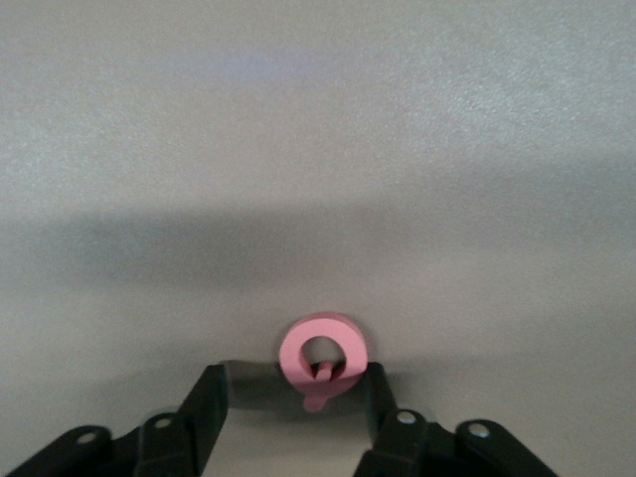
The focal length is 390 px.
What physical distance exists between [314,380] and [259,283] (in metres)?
0.042

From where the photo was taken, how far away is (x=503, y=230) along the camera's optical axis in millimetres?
140

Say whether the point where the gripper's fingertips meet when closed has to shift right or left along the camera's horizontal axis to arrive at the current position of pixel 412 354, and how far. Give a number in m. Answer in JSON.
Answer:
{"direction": "right", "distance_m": 0.047}

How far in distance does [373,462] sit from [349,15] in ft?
0.442

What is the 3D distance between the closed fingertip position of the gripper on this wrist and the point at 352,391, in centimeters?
2.6

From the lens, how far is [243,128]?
0.139 m

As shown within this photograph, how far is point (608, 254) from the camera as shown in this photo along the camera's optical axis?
0.456 ft

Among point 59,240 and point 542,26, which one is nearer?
point 542,26

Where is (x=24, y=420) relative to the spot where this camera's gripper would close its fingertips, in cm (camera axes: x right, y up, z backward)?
(-11.6, -1.8, 0.0)

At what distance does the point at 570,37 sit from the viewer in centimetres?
12.8

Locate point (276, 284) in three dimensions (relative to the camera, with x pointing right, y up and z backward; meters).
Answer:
(-0.017, -0.017, -0.148)

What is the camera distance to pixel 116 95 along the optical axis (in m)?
0.139

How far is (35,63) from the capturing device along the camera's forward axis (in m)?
0.139

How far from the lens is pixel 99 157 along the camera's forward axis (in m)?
0.143

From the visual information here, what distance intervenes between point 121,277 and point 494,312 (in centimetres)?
14.5

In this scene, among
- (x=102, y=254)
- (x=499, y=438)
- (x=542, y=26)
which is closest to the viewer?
(x=499, y=438)

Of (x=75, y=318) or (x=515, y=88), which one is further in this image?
(x=75, y=318)

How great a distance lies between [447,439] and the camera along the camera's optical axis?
4.30 inches

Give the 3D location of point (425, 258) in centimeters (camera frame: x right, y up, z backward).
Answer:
(3.9, -0.7, -14.3)

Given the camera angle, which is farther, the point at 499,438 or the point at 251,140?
the point at 251,140

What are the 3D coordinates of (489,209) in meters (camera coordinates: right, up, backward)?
(0.061, 0.011, -0.139)

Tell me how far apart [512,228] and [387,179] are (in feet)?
0.161

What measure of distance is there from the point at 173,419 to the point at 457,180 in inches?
4.79

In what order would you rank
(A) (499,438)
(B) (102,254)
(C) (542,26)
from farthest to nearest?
1. (B) (102,254)
2. (C) (542,26)
3. (A) (499,438)

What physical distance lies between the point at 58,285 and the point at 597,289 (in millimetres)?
208

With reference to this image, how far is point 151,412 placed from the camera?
159mm

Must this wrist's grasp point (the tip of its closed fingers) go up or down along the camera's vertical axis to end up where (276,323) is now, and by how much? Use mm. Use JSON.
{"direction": "up", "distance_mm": 27}
